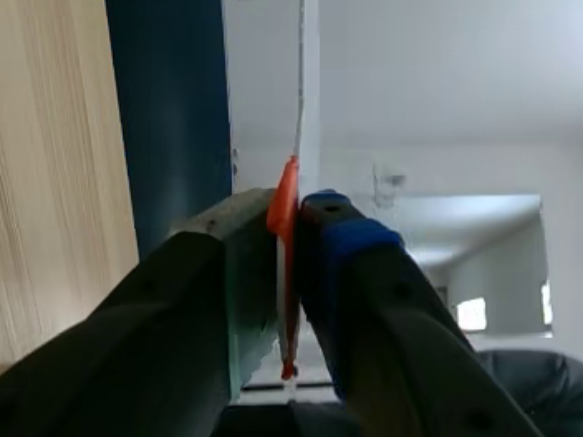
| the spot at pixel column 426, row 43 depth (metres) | 1.8 |
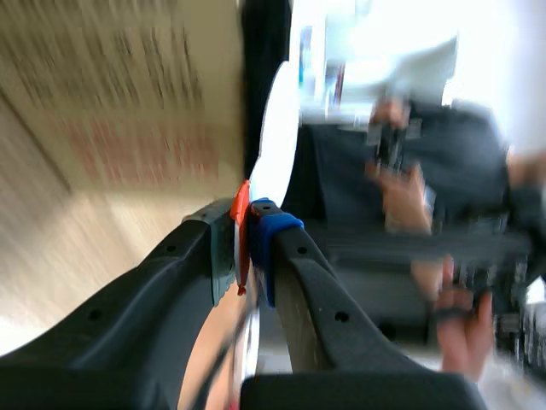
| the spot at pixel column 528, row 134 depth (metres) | 2.2 |
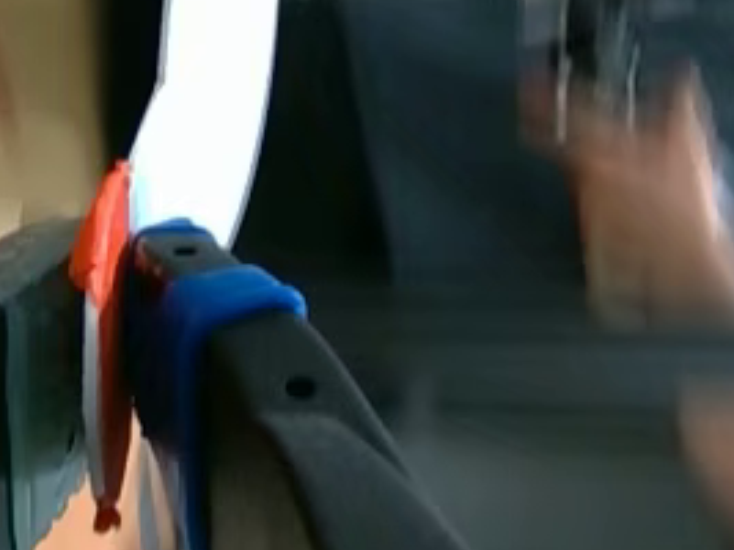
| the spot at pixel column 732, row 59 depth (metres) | 0.9 |
